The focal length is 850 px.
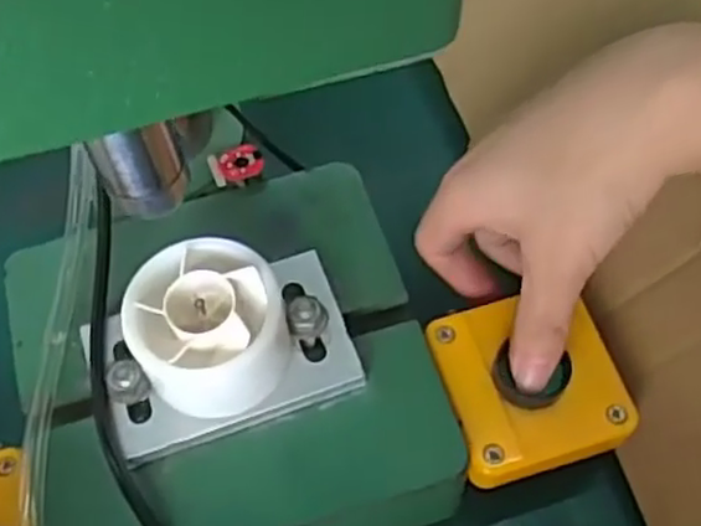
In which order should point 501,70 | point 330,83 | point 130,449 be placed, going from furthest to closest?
point 330,83 > point 501,70 > point 130,449

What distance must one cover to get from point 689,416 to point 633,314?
4.7cm

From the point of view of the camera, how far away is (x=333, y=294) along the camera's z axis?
34.4 centimetres

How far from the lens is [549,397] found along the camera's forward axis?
0.333m

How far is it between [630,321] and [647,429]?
4.4 centimetres

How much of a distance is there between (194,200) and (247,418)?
0.345 ft

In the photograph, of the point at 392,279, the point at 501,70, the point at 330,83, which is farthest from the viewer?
the point at 330,83

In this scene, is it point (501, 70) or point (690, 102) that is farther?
point (501, 70)

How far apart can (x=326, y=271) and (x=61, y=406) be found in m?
0.119

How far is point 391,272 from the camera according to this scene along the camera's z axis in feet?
1.171

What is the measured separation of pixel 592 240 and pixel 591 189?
0.020m

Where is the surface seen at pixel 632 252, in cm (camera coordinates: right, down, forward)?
(11.9, -0.4, 36.3)

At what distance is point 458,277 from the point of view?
1.184 feet

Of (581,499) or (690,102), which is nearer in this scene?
(690,102)

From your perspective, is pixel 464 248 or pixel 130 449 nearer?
pixel 130 449

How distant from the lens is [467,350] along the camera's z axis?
0.345m

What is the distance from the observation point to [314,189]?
379 millimetres

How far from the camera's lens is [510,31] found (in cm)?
41.1

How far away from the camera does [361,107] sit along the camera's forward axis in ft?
1.582

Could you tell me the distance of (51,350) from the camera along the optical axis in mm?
335

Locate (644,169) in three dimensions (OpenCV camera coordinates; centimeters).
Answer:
(9.5, -3.0, 27.7)

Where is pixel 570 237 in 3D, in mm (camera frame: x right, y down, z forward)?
(76, -9, 296)

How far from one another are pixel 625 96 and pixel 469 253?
0.113m
